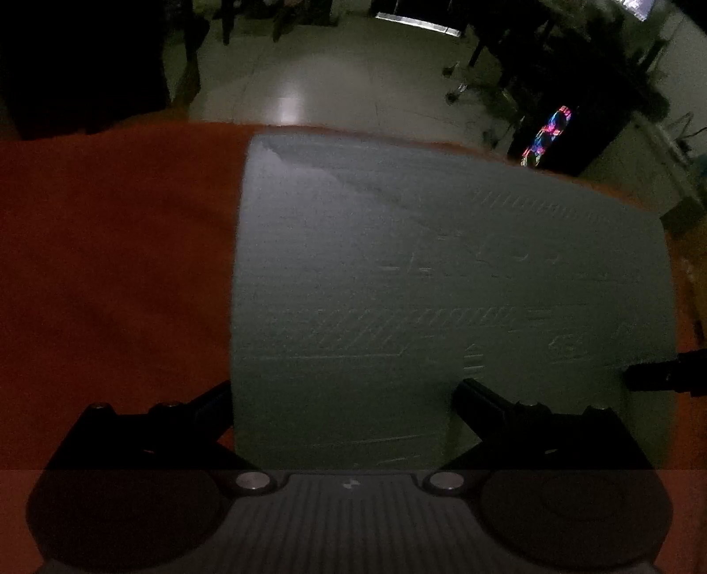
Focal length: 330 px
1. Say the depth of the surface at (276, 78).
[A] 50 inches
[B] 90 inches
A
2. Which sits further from the lens, the surface at (369, 217) or the surface at (356, 70)?
[A] the surface at (356, 70)
[B] the surface at (369, 217)
A
3. What is the depth value of the surface at (238, 46)?
[A] 54 inches
[B] 79 inches
A
